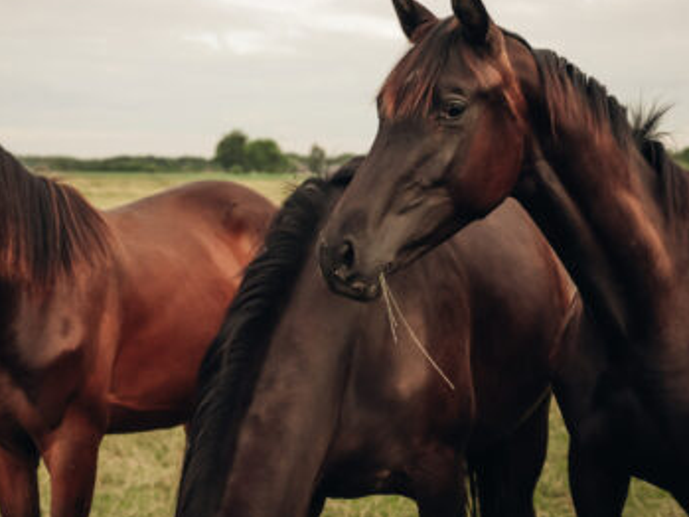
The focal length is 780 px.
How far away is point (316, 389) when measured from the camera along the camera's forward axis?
255 centimetres

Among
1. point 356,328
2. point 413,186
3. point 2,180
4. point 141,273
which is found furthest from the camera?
point 141,273

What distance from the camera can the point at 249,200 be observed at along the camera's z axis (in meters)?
5.76

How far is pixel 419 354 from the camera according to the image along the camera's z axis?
9.74ft

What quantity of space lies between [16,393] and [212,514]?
5.49ft

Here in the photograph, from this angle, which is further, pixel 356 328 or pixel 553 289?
pixel 553 289

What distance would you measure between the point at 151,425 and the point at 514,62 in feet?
10.1

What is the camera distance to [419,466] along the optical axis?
9.72 feet

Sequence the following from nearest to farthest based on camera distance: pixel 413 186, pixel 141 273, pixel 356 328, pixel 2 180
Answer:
pixel 413 186, pixel 356 328, pixel 2 180, pixel 141 273

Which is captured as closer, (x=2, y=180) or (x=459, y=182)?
(x=459, y=182)

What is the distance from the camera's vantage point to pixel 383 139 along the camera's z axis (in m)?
2.43

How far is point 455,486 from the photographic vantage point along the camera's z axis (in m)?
3.04

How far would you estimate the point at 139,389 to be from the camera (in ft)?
14.0

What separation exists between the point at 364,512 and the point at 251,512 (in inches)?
140

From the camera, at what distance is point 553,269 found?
165 inches

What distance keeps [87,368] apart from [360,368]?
1588 mm

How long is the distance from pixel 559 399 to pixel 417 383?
0.57 m

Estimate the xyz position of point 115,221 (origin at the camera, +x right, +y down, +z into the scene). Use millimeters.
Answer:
(-1395, -224, 4767)

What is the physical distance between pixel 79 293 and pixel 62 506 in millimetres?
984

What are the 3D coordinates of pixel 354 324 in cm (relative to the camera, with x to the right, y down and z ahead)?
(4, 24, 279)

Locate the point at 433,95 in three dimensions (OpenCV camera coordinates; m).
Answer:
(0.27, -0.49, 2.35)

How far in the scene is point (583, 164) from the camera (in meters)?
2.54

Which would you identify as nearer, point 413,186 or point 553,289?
point 413,186
